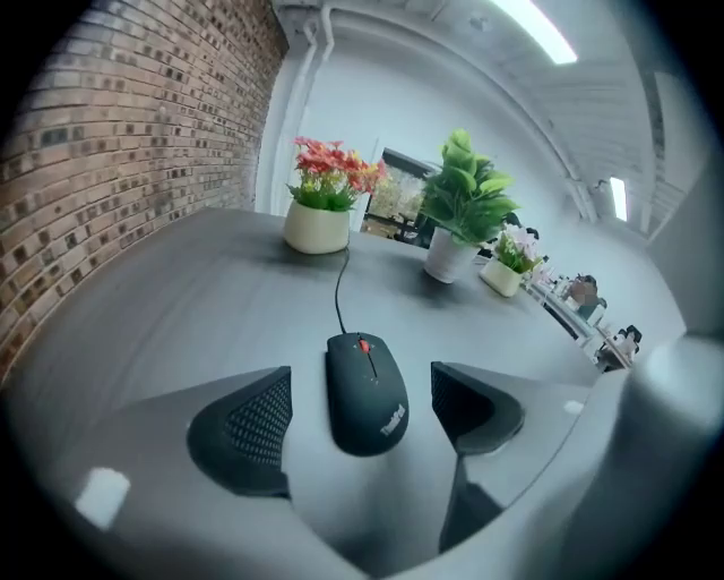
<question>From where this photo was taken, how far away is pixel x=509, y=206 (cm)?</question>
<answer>27.9</answer>
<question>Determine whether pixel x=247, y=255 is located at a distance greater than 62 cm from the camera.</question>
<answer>No</answer>
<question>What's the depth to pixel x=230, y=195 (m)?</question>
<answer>1.221</answer>
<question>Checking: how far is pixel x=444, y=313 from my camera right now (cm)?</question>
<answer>28.5</answer>
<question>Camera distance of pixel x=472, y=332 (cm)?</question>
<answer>26.0</answer>
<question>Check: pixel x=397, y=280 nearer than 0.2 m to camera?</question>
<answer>No</answer>
